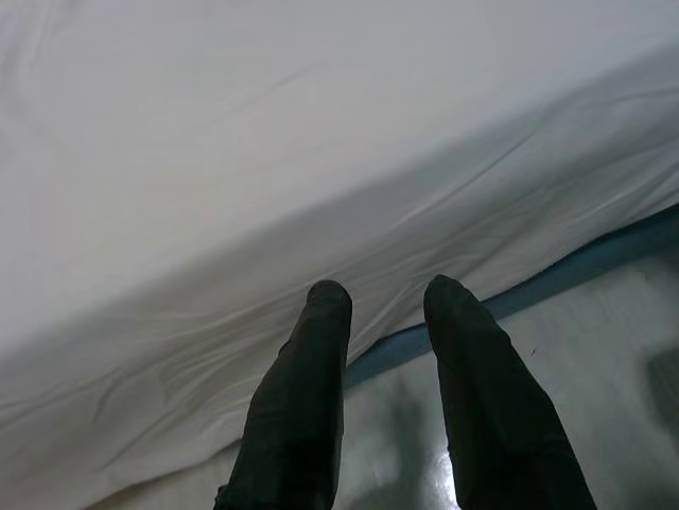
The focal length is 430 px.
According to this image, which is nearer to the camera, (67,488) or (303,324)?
(303,324)

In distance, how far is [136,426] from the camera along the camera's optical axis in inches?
11.45

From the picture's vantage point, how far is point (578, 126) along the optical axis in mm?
216

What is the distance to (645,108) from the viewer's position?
0.716 ft

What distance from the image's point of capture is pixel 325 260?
22.6 cm

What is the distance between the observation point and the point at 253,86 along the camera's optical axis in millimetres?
235

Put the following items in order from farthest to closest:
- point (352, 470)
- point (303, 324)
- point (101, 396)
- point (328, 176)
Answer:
point (352, 470), point (101, 396), point (328, 176), point (303, 324)

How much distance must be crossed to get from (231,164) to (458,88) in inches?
4.72

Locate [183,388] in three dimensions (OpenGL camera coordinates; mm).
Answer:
(-102, -84, -275)

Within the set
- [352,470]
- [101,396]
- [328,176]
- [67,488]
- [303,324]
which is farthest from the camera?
[352,470]

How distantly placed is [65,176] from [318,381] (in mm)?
241

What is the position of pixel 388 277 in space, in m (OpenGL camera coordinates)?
(0.026, -0.013, -0.254)

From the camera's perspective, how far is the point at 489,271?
0.298 metres

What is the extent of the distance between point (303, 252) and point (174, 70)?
0.137 meters

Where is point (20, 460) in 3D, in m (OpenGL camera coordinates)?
(-0.203, -0.129, -0.271)

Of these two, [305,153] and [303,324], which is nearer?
[303,324]

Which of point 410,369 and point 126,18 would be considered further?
point 410,369

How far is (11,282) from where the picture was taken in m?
0.224

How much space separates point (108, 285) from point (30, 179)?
0.302ft

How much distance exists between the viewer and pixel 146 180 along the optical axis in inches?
9.02

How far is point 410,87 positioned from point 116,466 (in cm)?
34.0

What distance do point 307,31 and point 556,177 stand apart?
0.159 m

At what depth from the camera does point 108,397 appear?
255 millimetres
